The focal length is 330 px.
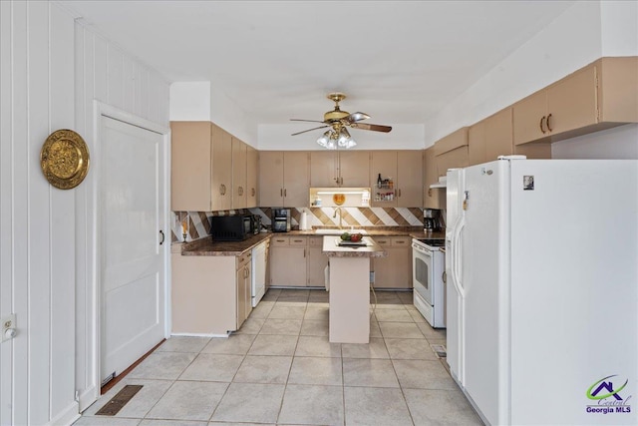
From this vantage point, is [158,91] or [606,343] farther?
[158,91]

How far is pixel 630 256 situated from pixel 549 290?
0.44 metres

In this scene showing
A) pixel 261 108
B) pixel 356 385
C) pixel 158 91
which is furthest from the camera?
pixel 261 108

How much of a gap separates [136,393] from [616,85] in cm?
366

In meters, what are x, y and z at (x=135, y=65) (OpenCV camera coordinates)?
(-1.56, -1.25, 2.77)

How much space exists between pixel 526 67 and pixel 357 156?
2.90m

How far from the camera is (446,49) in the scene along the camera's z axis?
8.62ft

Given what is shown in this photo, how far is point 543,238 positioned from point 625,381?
86 centimetres

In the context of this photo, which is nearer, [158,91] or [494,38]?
[494,38]

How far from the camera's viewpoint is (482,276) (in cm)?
199

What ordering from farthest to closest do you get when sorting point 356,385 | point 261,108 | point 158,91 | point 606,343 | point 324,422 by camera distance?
point 261,108
point 158,91
point 356,385
point 324,422
point 606,343

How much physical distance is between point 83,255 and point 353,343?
7.90ft

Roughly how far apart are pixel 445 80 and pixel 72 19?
123 inches

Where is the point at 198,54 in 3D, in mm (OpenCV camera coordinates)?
(-999, -1318, 2711)

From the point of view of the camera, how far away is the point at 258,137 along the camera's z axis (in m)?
5.35

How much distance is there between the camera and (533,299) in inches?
69.6

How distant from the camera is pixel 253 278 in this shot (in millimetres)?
4027

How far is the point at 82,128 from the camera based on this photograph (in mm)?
2174

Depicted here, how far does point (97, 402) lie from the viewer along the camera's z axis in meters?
2.28

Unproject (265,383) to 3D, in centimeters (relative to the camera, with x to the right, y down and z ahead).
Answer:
(-41, 131, 251)

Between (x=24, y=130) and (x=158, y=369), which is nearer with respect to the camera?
(x=24, y=130)

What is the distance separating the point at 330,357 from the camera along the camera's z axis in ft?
9.64

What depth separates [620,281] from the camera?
1.72m
